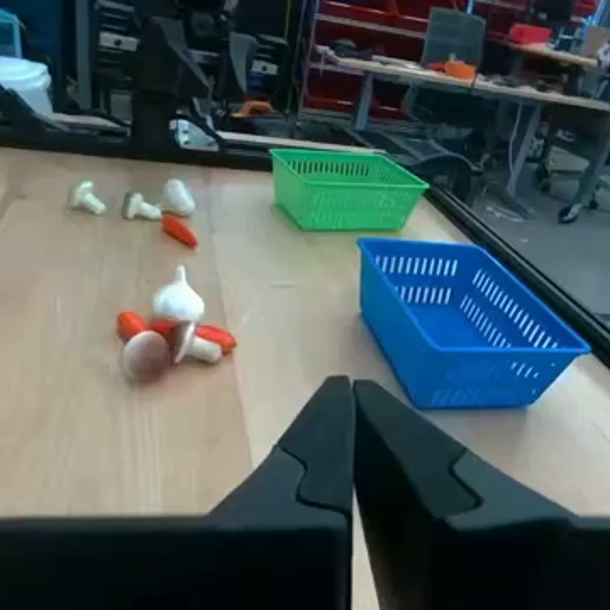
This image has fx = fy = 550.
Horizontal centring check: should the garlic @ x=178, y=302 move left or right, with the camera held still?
Right
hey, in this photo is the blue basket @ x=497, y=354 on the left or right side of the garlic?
Right
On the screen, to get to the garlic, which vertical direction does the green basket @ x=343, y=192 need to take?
Down
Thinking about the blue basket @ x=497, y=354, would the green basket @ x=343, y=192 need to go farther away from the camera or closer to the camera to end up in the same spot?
Closer
